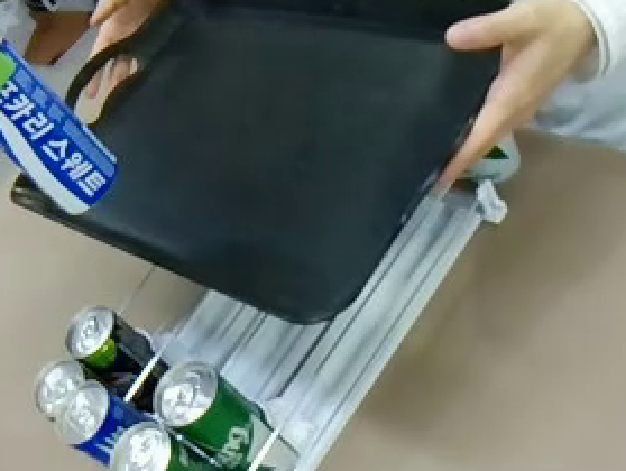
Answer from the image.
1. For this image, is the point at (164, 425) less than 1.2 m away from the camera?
yes
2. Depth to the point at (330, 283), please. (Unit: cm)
51.0 cm, roughly.
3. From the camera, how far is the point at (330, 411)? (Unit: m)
0.656 m, roughly.
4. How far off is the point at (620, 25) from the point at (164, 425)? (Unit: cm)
About 41.2 cm.
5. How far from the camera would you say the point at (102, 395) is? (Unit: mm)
I'd say 588 mm.
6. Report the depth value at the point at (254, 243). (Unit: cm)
The camera is 56.9 cm from the point at (254, 243).
